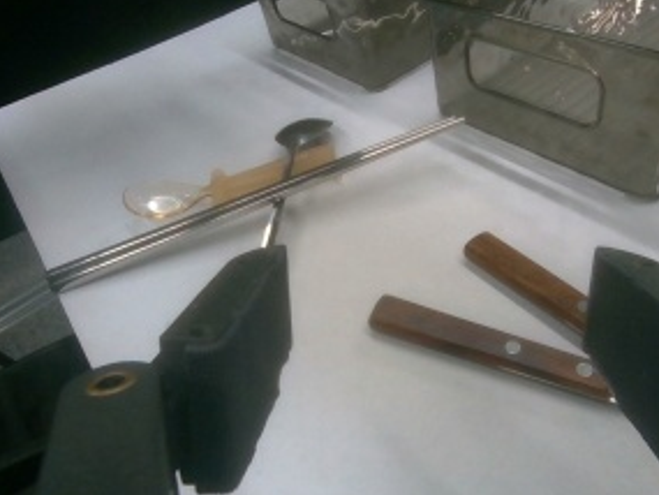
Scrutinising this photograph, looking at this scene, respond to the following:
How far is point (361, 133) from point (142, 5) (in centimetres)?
105.0

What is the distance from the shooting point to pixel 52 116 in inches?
17.80

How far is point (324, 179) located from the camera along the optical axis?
27.9 centimetres

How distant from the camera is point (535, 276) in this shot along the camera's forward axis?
20.5cm

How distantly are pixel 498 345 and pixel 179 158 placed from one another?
0.855ft

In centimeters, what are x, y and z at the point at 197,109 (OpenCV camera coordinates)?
(-10.1, -10.7, 40.7)

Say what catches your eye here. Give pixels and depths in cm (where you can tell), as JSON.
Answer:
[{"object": "clear plastic spoon", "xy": [179, 195]}, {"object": "metal spoon", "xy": [301, 133], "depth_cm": 31.7}]

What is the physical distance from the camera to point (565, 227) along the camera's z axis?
233 millimetres

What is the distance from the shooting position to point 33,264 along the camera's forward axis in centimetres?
138.2

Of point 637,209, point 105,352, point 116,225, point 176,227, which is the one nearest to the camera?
point 637,209

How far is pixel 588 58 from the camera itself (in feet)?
0.687

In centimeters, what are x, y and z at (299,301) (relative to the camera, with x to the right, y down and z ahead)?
(-1.4, 2.6, 24.3)

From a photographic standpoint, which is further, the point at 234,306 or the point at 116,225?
the point at 116,225

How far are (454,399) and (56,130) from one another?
1.283 ft

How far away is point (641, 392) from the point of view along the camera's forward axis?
0.257 feet

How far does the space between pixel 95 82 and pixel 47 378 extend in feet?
0.866

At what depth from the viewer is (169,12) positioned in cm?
119.9

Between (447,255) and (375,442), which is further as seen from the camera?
(447,255)
